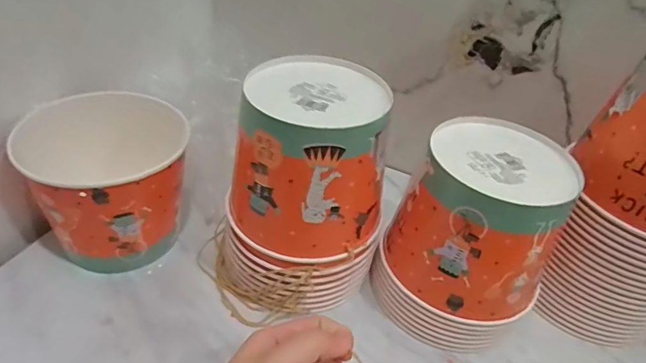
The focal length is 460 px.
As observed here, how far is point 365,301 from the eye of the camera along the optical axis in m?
0.497

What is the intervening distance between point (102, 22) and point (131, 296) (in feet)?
0.974

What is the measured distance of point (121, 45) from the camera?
529mm

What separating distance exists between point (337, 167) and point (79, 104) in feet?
0.961

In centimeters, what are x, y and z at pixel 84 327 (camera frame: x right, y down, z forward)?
(-23.0, 14.1, 42.9)

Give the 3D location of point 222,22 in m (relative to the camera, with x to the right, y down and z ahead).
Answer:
(-0.146, -0.230, 0.663)

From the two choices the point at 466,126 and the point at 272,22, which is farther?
the point at 272,22

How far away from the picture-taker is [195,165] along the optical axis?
0.557m

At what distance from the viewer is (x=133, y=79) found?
22.25 inches

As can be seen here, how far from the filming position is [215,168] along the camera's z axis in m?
0.571

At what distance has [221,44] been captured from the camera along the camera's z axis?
67.4cm

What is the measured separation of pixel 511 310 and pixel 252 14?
537 mm

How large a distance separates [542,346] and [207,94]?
1.459 ft

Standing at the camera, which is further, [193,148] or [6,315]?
[193,148]

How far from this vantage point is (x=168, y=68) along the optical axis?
61.0cm

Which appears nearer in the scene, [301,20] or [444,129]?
[444,129]

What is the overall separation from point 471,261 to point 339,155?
14.8 centimetres

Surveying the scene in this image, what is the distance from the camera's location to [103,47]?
0.506 metres

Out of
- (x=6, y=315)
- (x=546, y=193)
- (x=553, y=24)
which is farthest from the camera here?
(x=553, y=24)

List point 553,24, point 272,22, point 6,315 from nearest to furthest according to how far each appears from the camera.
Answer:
point 6,315, point 553,24, point 272,22

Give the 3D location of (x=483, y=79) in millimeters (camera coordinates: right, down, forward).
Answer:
(193, -123, 565)

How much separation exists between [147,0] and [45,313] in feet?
1.216

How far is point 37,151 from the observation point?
444mm
